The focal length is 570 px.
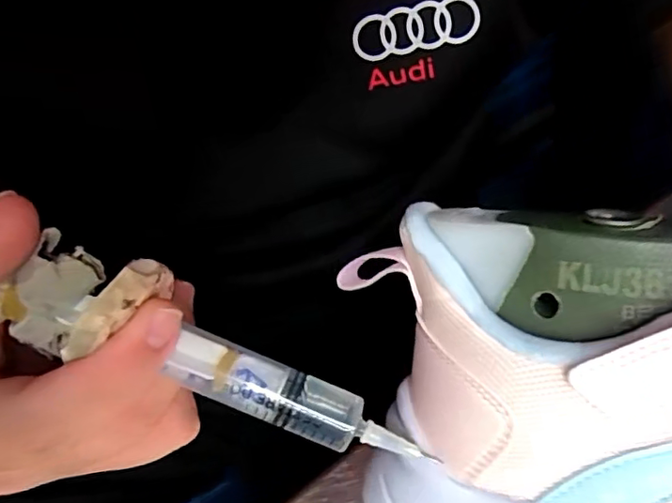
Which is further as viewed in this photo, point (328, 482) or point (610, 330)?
point (328, 482)

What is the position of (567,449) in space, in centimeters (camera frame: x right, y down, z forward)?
(6.2, 5.3, 14.8)

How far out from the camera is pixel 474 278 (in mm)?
168

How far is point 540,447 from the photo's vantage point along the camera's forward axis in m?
0.151

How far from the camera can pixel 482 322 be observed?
162mm

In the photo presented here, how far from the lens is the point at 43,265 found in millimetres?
156

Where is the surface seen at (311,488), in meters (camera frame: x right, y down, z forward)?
(-0.009, 0.095, 0.231)

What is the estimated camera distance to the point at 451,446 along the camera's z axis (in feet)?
0.548

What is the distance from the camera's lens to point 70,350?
14.7cm

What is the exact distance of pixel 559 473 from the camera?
150 millimetres

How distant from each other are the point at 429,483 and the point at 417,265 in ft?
0.217

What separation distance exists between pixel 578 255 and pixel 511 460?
0.060 m

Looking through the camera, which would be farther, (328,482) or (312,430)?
(328,482)

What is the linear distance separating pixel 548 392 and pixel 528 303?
0.026 metres

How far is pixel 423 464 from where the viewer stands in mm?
174

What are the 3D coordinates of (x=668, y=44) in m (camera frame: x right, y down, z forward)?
(0.183, -0.114, 0.302)

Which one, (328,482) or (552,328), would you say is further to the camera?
(328,482)

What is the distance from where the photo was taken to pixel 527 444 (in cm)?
15.2

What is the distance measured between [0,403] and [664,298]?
0.562 feet

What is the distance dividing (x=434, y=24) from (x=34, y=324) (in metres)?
0.199

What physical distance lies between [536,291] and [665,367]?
0.038 m
